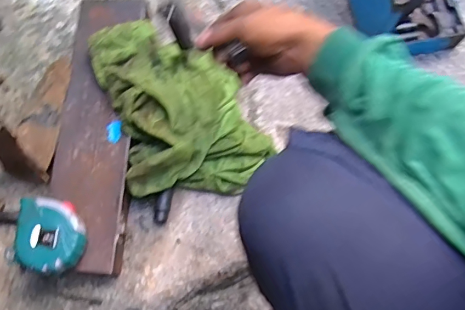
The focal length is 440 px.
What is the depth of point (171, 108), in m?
0.590
